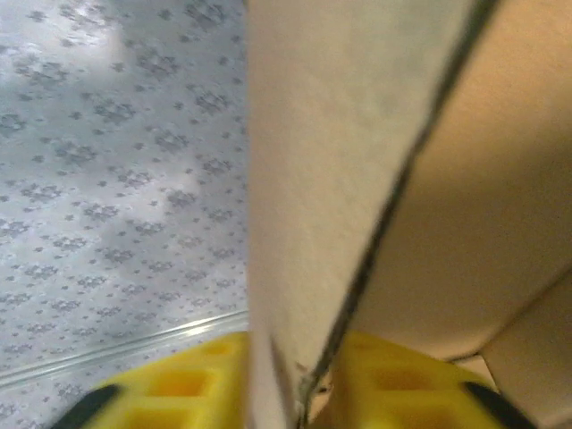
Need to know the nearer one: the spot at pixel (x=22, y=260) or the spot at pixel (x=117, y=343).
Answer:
The spot at pixel (x=22, y=260).
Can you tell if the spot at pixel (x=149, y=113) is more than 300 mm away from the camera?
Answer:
Yes.
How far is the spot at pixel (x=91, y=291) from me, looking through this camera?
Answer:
692 mm.
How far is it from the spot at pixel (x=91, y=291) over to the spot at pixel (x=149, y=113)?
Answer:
415 mm.
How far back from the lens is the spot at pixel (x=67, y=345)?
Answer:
792 mm.
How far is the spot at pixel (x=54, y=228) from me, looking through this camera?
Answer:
558 mm.
